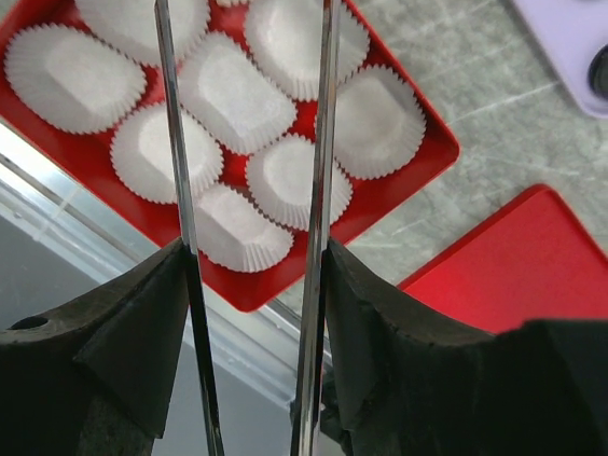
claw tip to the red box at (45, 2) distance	21.9 cm
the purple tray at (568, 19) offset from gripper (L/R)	21.1 cm right
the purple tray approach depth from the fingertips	20.2 cm
